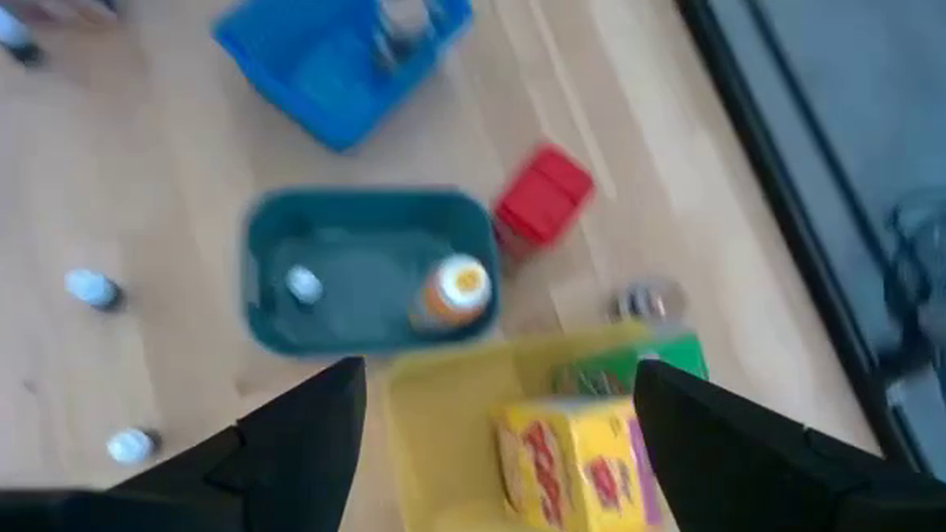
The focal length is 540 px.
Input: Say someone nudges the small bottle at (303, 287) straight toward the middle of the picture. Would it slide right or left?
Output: right
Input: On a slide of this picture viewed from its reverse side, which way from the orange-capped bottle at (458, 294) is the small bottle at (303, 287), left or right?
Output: right
